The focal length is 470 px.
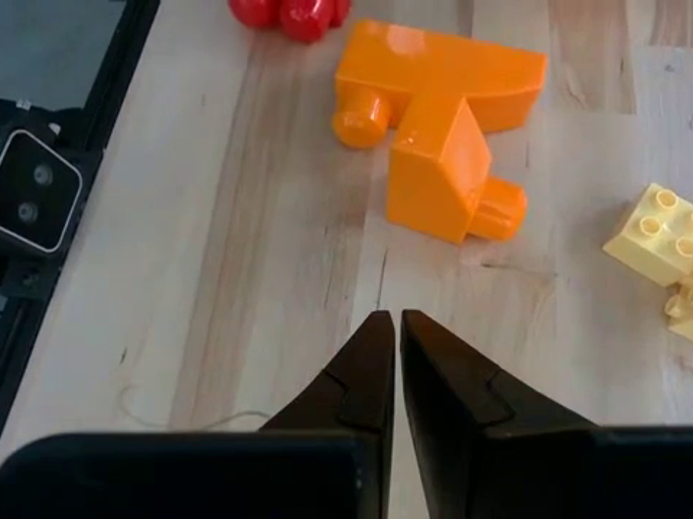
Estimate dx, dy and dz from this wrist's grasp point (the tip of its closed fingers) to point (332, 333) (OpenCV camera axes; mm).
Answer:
(-20, 15, 99)

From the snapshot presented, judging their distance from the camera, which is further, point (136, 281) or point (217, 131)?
point (217, 131)

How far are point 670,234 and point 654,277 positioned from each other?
0.022 m

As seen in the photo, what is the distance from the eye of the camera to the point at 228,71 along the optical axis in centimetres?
26.2

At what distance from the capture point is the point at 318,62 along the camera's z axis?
0.261m

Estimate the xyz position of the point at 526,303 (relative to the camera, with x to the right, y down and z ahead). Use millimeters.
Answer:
(80, 20, 207)

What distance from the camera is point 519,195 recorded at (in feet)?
0.654

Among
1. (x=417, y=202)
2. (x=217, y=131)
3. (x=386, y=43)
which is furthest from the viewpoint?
(x=217, y=131)

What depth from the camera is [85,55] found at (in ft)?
0.905

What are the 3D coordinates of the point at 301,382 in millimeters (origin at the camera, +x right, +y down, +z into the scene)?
(-19, 53, 202)

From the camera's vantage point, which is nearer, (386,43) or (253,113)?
(386,43)

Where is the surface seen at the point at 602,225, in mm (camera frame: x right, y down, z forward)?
(121, -16, 218)

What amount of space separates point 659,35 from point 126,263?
0.308 m

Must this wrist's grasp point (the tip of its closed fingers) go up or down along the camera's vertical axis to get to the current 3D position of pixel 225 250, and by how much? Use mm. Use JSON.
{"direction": "up", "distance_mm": 22}

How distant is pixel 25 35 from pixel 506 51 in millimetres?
289

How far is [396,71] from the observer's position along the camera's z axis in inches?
8.49

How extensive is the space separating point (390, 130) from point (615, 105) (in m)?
0.119

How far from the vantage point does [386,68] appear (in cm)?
21.7

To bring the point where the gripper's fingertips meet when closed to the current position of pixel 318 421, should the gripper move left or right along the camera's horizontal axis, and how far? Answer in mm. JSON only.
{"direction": "left", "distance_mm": 17}

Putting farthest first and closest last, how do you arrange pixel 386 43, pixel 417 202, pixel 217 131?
pixel 217 131 → pixel 386 43 → pixel 417 202

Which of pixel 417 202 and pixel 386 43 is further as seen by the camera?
pixel 386 43

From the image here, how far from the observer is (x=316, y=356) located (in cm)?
20.5

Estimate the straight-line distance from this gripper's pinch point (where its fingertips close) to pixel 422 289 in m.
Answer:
0.106

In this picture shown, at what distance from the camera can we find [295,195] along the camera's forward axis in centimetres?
23.3

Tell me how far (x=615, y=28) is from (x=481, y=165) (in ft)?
0.490

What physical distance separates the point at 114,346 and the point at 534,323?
0.612 feet

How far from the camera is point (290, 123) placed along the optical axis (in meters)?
0.248
